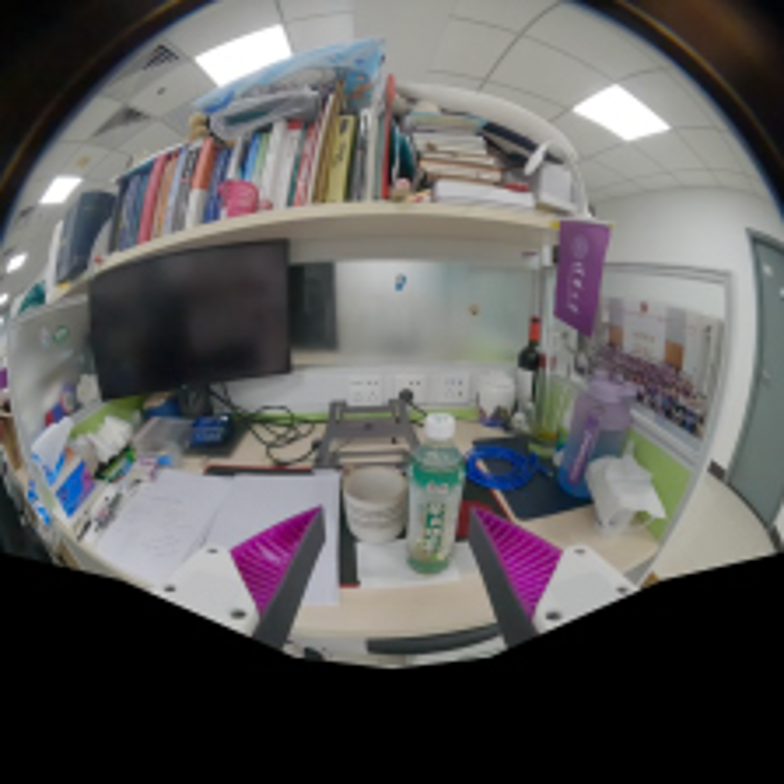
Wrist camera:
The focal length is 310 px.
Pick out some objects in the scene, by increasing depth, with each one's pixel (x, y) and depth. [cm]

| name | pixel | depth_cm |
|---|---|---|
| green plastic bottle | [435, 467] | 28.4 |
| white tissue pack | [621, 488] | 32.5 |
| white paper sheet | [386, 565] | 36.0 |
| purple pennant flag | [582, 246] | 40.1 |
| pink cup | [239, 197] | 41.8 |
| book | [344, 134] | 42.8 |
| book | [267, 190] | 43.1 |
| book | [285, 166] | 43.7 |
| book | [194, 215] | 45.2 |
| white paper sheet | [253, 505] | 45.7 |
| black computer monitor | [162, 323] | 54.4 |
| blue cable coil | [526, 467] | 56.6 |
| dark wine bottle | [526, 362] | 71.5 |

